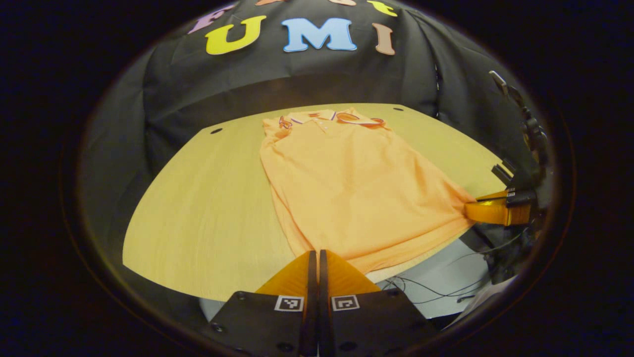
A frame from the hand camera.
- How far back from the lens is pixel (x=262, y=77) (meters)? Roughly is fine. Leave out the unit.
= 0.58
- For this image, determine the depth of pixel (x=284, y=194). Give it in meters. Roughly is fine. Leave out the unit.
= 0.25
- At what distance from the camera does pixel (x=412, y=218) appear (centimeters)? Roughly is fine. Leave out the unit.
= 19
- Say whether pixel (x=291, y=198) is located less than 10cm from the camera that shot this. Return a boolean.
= false
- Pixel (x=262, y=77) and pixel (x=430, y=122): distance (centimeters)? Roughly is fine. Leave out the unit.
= 84
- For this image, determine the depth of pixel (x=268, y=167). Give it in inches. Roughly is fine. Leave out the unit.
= 12
